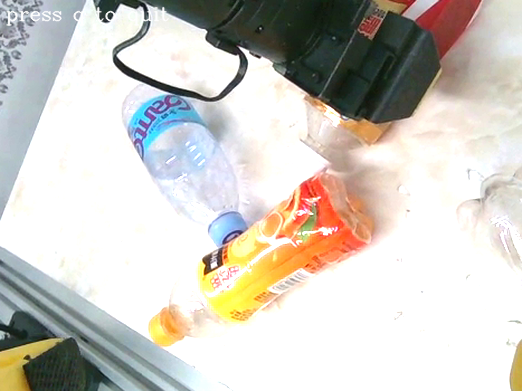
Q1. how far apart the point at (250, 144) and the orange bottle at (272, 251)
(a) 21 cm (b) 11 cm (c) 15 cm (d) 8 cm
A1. (c)

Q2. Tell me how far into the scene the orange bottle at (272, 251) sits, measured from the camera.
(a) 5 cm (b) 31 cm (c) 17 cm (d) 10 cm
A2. (b)

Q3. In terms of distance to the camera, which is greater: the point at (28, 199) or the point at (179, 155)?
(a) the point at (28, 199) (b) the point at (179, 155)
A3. (a)

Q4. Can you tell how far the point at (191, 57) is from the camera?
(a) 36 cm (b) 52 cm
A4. (b)

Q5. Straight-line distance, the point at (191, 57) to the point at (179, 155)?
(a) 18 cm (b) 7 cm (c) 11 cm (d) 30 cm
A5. (a)

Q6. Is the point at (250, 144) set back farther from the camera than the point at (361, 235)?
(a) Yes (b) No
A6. (a)

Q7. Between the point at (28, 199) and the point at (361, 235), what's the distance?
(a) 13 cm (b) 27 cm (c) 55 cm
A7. (c)

